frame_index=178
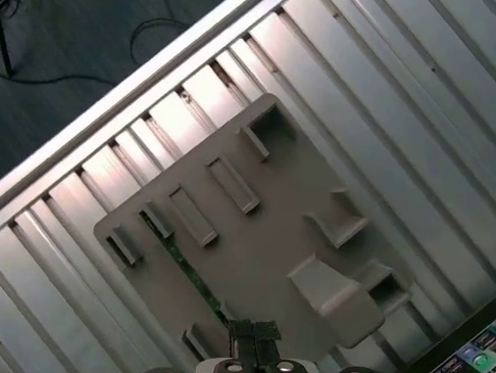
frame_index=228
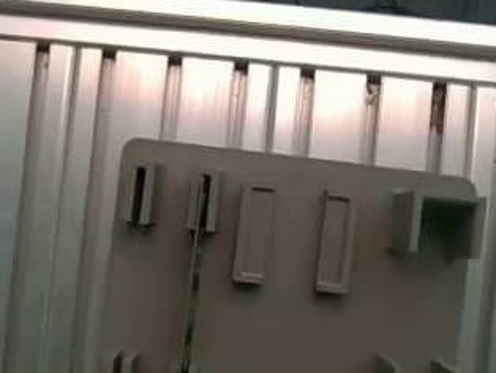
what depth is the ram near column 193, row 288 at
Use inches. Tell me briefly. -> Looks like 13.8 in.
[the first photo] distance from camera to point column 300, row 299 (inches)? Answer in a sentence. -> The depth is 14.4 in.
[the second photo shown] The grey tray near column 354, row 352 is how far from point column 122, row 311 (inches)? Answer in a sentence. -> They're about 5.4 in apart.
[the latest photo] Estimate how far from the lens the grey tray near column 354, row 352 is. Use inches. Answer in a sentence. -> It's about 14.1 in away.
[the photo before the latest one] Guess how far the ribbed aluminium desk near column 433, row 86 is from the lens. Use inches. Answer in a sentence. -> I'd estimate 15.0 in.
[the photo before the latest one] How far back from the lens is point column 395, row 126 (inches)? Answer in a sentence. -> Its depth is about 14.9 in.
